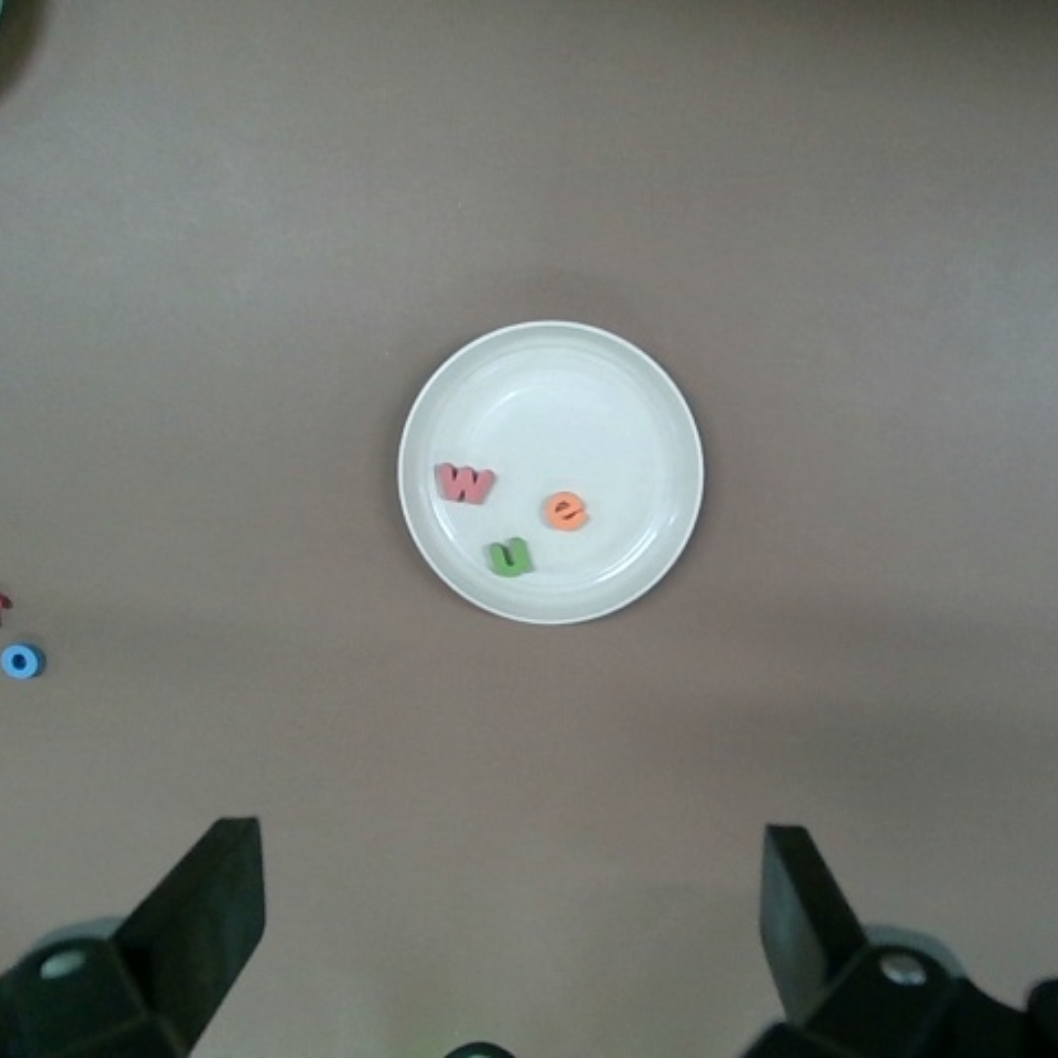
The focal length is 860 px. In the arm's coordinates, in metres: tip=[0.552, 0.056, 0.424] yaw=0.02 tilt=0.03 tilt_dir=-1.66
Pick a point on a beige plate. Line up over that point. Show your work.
Beige plate: pixel (594, 406)
Spot straight below the gripper: (556, 527)
Gap right in the image ≈ 0.027 m
Gap up in the image ≈ 0.081 m
Image right, in the arm's axes = (cos(yaw), sin(yaw)) = (cos(0.02), sin(0.02)) = (1.000, 0.020)
Image up, in the arm's axes = (-sin(yaw), cos(yaw)) = (-0.020, 1.000)
Move = gap right * image right + gap up * image up = 0.027 * (1.000, 0.020) + 0.081 * (-0.020, 1.000) = (0.025, 0.082) m
Goal = tip + move = (0.552, 0.056) + (0.025, 0.082) = (0.577, 0.138) m
Length of the move = sqrt(0.025^2 + 0.082^2) = 0.086 m
Lined up to begin with (within 0.02 m)? 0.086 >= 0.02, so no
